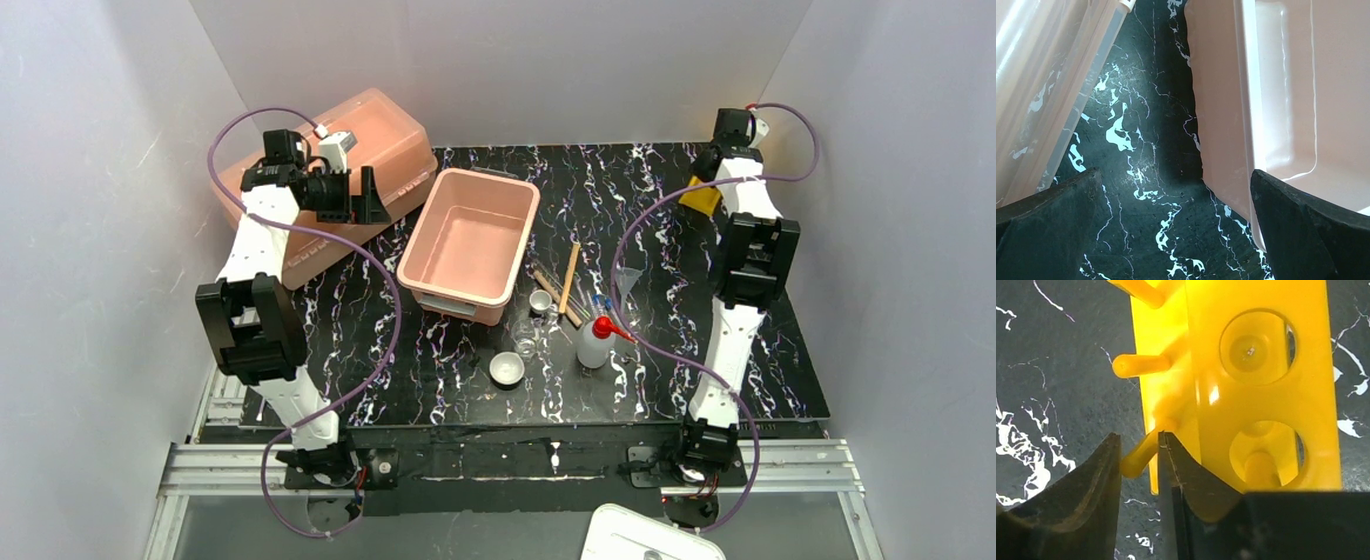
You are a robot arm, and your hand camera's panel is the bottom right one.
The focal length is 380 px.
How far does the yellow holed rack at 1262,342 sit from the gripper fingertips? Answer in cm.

6.3

